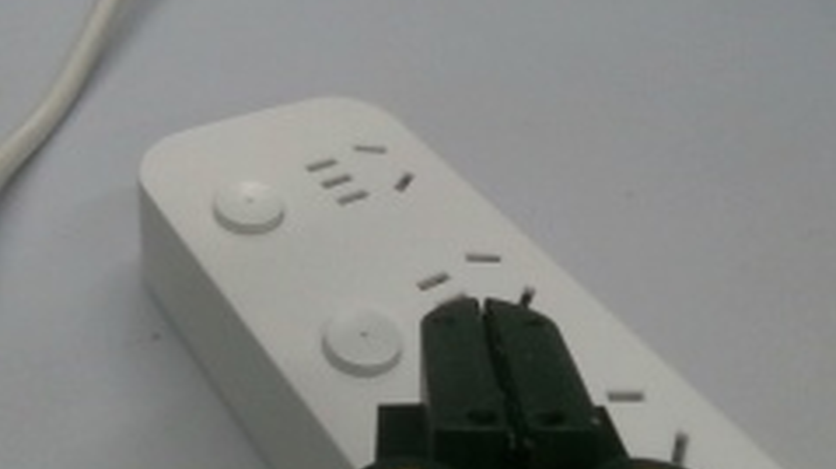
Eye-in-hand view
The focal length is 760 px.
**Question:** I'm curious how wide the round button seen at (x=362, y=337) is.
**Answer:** 1.4 centimetres

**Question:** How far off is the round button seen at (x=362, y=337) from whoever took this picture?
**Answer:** 13.8 centimetres

